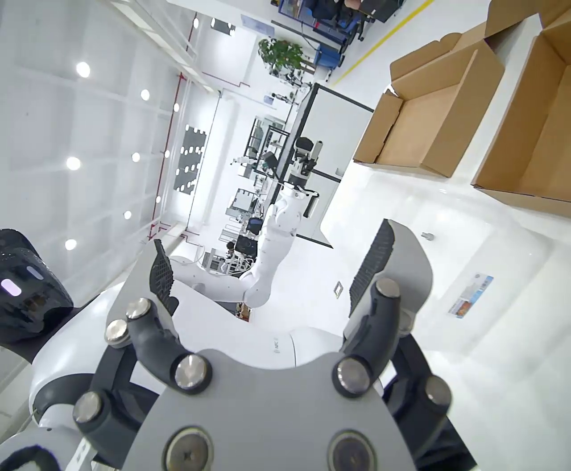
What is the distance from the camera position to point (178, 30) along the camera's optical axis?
3.987 m

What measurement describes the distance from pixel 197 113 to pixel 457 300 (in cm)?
630.8

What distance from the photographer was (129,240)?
5.282m

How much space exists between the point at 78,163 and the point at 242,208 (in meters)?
3.037

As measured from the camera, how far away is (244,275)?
74.6 centimetres

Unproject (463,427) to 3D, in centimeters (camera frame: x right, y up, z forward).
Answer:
(24.0, -25.1, 23.6)

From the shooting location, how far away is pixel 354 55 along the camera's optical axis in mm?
3571

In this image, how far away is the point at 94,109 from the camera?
3.257 meters

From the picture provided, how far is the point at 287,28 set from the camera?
3.797 meters

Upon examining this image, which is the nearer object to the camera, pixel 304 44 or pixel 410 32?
pixel 410 32

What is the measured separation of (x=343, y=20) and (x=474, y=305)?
5.209m

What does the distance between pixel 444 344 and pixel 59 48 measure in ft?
14.529

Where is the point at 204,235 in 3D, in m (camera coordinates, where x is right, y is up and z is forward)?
(-2.099, -0.185, 6.352)

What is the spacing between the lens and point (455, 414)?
25.1cm

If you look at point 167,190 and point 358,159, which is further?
point 167,190

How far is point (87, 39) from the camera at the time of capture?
8.848 feet

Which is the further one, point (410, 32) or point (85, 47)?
point (85, 47)

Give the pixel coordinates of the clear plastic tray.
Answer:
[491, 267]
